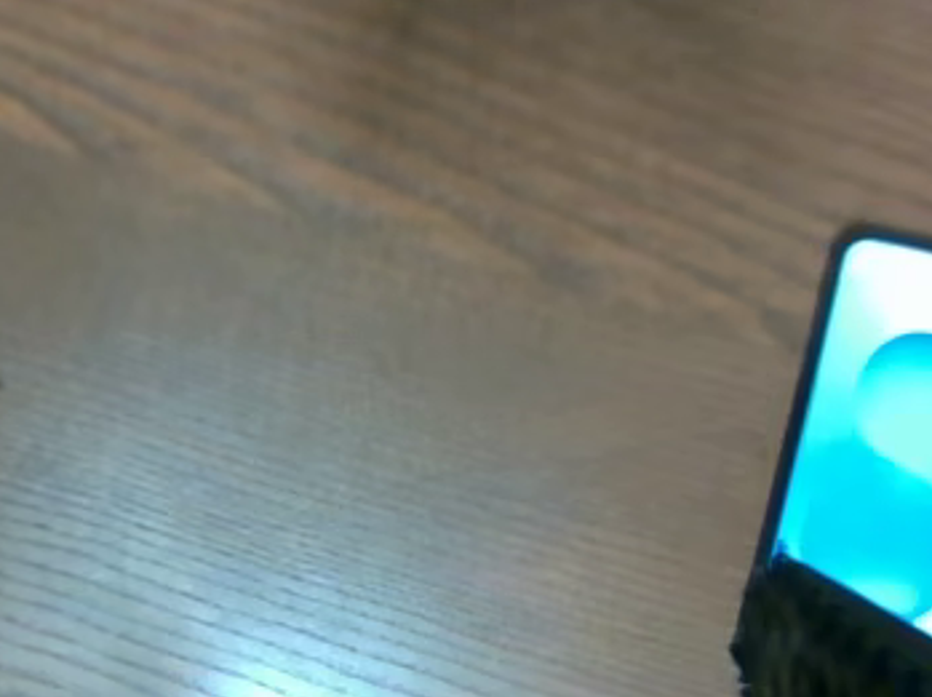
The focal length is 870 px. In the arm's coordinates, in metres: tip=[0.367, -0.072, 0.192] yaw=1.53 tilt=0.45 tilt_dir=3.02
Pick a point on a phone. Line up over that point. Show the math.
Phone: at (930, 337)
Where the gripper would land: (320, 390)
Error right in the image ≈ 0.205 m
Error up in the image ≈ 0.020 m
Image right, in the arm's axes = (cos(yaw), sin(yaw)) = (cos(1.53), sin(1.53)) = (0.041, 0.999)
Image up, in the arm's axes = (-sin(yaw), cos(yaw)) = (-0.999, 0.041)
Move = error right × image right + error up × image up = 0.205 × (0.041, 0.999) + 0.020 × (-0.999, 0.041) = (-0.012, 0.206) m
New position = tip + move = (0.367, -0.072) + (-0.012, 0.206) = (0.355, 0.134) m
Distance to move = √((-0.012)² + 0.206²) = 0.206 m
Already lined up (within 0.02 m)? 0.206 ≥ 0.02, so no
